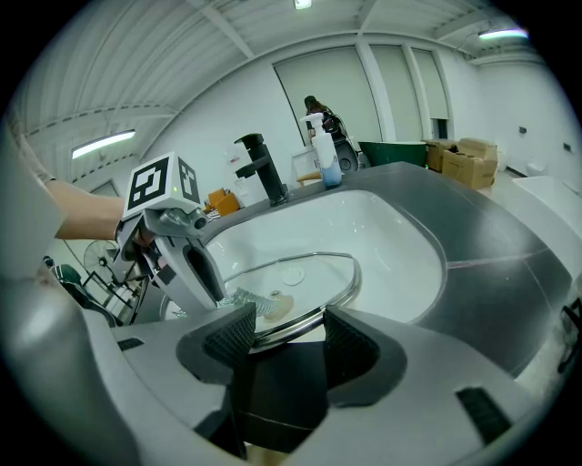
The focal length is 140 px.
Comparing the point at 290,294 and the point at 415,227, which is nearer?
the point at 415,227

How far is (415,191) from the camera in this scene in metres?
0.20

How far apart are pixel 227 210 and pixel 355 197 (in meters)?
3.00

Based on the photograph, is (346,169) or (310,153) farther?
(310,153)

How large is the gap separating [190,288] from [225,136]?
317.5cm

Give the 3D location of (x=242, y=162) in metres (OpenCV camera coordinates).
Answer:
(-0.976, -1.489, 2.431)

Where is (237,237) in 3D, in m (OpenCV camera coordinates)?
(-0.162, -0.002, 0.396)

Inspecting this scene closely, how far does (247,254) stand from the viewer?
0.40m

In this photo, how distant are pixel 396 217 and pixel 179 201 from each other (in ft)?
0.94

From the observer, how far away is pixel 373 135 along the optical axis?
209.9cm

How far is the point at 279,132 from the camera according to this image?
2165mm

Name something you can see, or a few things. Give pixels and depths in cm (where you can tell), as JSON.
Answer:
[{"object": "glass pot lid", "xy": [293, 278]}, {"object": "sink", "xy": [400, 228], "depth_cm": 17.4}]

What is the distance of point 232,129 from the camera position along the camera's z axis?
83.88 inches

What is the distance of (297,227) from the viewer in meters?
0.35

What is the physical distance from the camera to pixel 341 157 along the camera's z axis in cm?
159.8

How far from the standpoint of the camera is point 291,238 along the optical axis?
0.37 meters

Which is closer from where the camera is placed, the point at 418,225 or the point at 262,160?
the point at 418,225

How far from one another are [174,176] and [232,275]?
31.9 centimetres
